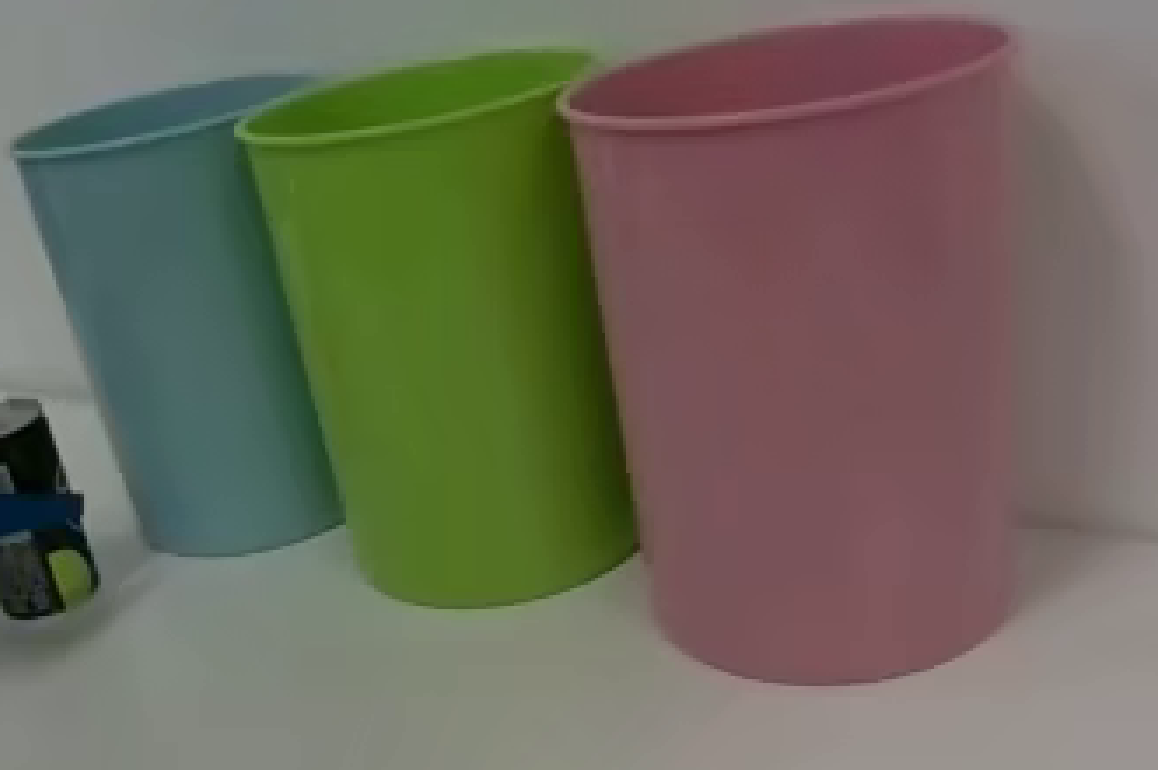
<question>Report the depth value at the green bin at <439, 274>.
(A) 526 mm (B) 245 mm</question>
<answer>A</answer>
<question>Where along the depth axis is the light blue bin at <159, 243>, counting from the camera?
(A) 326 mm (B) 1165 mm (C) 2202 mm (D) 616 mm</question>
<answer>D</answer>
<question>Give me the range from the camera to the can.
(A) 192 mm (B) 352 mm (C) 645 mm (D) 1183 mm</question>
<answer>C</answer>
<question>What's the minimum gripper opening that fits around the pink bin at <806, 299>?
(A) 281 mm (B) 131 mm</question>
<answer>B</answer>
